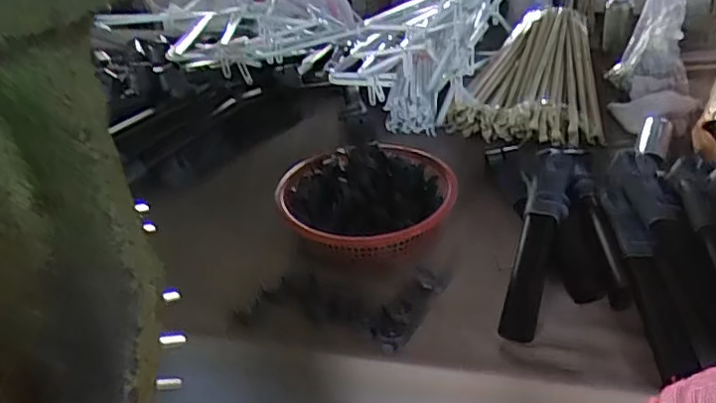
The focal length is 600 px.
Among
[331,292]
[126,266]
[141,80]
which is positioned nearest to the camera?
[126,266]

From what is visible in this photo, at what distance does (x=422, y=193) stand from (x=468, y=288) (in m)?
0.214

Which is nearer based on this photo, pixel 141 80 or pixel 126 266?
pixel 126 266

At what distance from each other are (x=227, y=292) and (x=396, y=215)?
321 mm

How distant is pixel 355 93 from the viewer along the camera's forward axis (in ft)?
4.995

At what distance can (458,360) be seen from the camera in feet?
2.627

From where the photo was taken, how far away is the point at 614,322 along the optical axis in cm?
84.6

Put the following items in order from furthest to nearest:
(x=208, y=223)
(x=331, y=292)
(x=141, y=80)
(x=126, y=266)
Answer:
(x=141, y=80) > (x=208, y=223) > (x=331, y=292) > (x=126, y=266)

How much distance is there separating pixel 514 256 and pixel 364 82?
2.374 feet

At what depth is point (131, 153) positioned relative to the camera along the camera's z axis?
1.185m

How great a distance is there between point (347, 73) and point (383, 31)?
27.3 centimetres

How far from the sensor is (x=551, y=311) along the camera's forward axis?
2.842 ft

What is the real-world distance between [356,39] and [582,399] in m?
1.317

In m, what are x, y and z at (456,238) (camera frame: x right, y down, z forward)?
(0.156, 0.059, 0.953)

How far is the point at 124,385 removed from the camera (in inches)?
7.48

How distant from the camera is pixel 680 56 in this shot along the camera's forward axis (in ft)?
4.892

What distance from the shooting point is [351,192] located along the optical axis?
41.48 inches

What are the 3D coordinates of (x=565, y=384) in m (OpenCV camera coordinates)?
(0.264, 0.233, 0.763)

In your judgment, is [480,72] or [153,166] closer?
[153,166]

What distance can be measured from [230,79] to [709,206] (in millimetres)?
1134

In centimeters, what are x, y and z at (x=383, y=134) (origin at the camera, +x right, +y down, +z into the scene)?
(6.1, -15.9, 142.3)

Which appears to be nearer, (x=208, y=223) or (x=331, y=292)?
(x=331, y=292)

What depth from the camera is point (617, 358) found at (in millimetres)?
784
